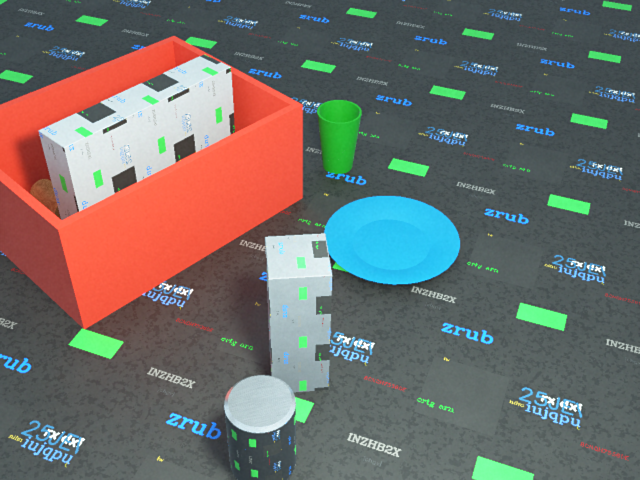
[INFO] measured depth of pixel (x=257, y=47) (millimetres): 1640
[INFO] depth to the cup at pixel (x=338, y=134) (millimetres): 1250
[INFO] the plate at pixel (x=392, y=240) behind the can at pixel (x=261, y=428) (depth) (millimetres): 382
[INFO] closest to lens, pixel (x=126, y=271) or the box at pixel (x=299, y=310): box at pixel (x=299, y=310)
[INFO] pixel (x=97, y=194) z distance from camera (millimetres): 1086
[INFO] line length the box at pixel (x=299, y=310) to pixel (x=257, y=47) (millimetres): 906
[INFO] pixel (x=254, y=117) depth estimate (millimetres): 1229
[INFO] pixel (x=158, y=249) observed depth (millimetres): 1073
